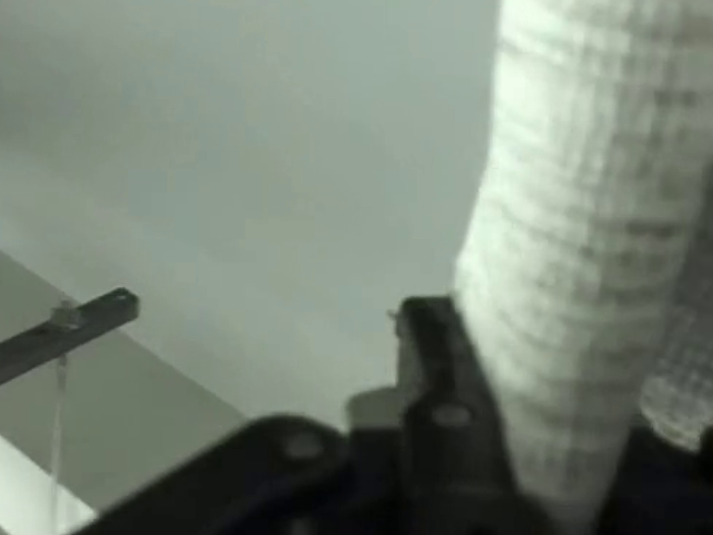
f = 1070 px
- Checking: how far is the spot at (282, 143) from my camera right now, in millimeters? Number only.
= 1796
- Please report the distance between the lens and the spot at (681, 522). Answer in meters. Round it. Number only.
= 0.10
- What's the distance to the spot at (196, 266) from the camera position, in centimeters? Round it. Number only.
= 202
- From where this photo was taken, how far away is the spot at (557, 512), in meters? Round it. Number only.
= 0.12
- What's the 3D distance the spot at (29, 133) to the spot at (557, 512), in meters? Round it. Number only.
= 2.19
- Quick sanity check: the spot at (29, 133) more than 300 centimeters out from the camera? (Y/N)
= N
